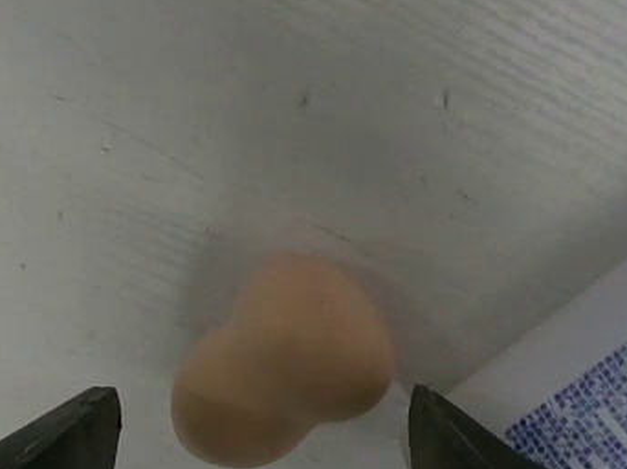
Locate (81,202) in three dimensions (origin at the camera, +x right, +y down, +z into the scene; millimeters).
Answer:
(-55, -8, 172)

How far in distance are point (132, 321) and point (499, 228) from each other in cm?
9.1

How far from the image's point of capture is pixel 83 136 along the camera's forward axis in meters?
0.17

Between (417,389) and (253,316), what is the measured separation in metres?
0.04

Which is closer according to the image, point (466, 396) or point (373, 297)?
point (466, 396)

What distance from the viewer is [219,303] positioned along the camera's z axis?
0.574 feet

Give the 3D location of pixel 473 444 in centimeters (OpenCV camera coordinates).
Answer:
(2.5, 3.2, 10.7)

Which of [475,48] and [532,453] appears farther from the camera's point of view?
[475,48]

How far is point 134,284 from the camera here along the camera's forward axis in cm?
17.6

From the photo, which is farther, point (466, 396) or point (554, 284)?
point (554, 284)

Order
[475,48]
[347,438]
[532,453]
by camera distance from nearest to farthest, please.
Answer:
[532,453], [475,48], [347,438]

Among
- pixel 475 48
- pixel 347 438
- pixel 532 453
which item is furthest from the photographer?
pixel 347 438

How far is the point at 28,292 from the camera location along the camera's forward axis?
17.9cm

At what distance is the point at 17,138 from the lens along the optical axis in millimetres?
170

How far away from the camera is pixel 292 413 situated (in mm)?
145

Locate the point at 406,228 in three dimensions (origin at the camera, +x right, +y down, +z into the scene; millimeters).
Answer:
(21, -1, 166)

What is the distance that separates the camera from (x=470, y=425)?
11.6 cm

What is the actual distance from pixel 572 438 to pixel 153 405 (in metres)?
0.10

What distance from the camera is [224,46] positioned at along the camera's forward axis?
161mm

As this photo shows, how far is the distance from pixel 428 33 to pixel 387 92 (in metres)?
0.01

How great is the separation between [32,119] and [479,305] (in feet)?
0.37

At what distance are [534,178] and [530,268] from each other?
0.067 ft

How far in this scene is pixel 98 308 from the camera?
0.18 meters
